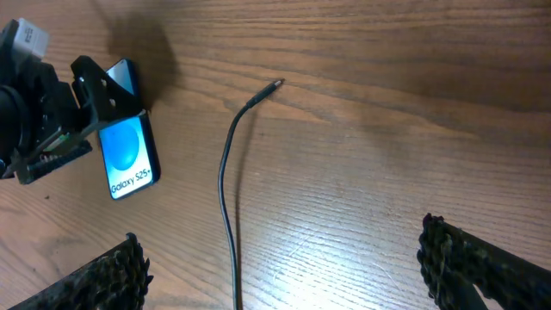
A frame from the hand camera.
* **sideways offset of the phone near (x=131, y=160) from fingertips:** left by 0.159 m
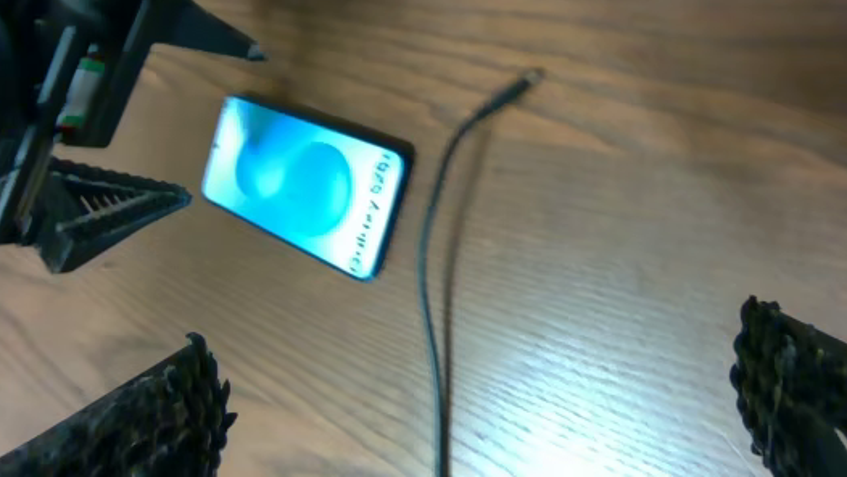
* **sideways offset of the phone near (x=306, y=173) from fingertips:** left by 0.092 m
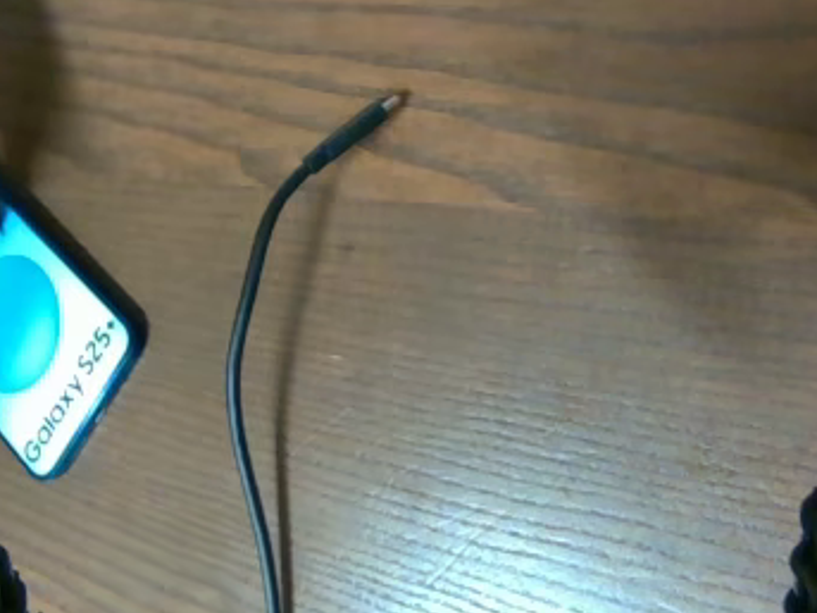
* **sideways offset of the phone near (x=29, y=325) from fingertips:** left by 0.139 m
